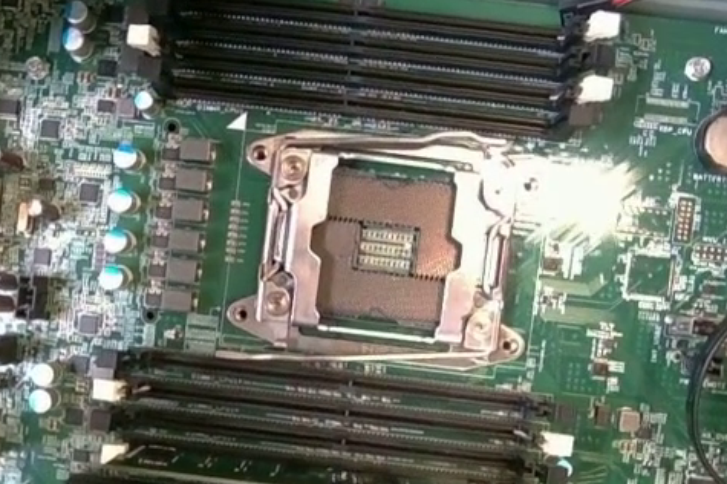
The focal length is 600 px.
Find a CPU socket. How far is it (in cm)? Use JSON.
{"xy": [391, 227], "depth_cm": 20.7}
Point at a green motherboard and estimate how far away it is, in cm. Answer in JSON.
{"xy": [638, 242], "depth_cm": 20.5}
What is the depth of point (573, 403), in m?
0.208
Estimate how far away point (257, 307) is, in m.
0.206
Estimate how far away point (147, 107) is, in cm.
20.2
